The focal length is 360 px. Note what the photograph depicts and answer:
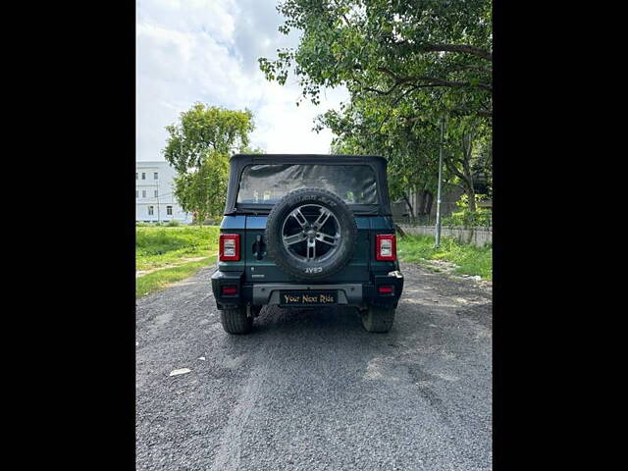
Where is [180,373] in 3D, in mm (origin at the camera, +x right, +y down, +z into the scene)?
(-1159, 1193, 3148)

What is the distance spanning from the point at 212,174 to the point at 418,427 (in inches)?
1011

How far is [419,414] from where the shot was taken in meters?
2.40

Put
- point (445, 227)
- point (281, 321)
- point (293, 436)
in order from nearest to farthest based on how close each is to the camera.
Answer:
point (293, 436), point (281, 321), point (445, 227)

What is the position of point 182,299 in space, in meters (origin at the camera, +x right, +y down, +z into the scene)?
(-2.27, 1.11, 6.27)

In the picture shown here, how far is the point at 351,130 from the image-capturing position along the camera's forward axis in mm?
13281

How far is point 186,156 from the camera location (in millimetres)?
32906

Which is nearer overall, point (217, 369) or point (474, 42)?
point (217, 369)

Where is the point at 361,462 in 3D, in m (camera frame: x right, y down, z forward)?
(0.25, 1.19, 1.91)

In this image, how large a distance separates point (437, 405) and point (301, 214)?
199 centimetres

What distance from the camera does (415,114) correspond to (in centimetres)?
922

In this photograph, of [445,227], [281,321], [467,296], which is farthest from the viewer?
[445,227]

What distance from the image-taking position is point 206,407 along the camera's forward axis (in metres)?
2.54

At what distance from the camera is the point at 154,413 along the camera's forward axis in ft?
8.16

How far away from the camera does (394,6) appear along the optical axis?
18.6ft

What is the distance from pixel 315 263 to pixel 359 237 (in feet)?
1.84

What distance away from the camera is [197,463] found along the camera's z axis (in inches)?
76.2

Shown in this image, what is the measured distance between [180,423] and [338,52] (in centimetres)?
574

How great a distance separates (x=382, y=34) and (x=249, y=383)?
5.52 metres

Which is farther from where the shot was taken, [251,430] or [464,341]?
[464,341]

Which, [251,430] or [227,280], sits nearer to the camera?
[251,430]

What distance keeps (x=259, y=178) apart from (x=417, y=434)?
2.87 m

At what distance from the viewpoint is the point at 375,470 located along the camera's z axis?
185cm
